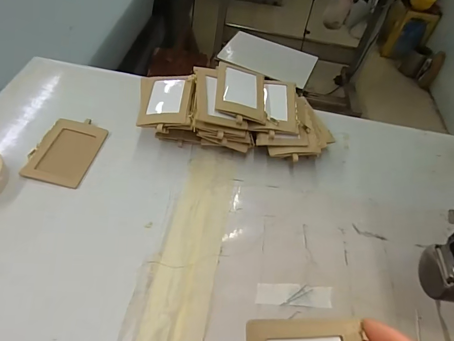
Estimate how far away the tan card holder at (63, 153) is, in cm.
47.2
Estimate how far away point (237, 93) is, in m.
0.488
